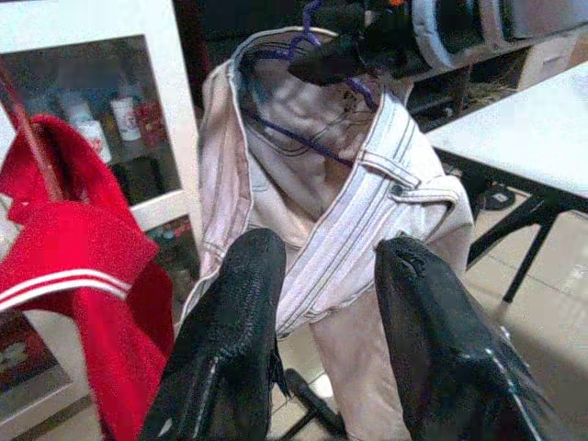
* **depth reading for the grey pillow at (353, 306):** Not in the image
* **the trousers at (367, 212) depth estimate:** 0.26 meters
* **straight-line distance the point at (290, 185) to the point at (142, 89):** 0.54 meters
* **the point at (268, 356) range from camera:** 0.07 meters
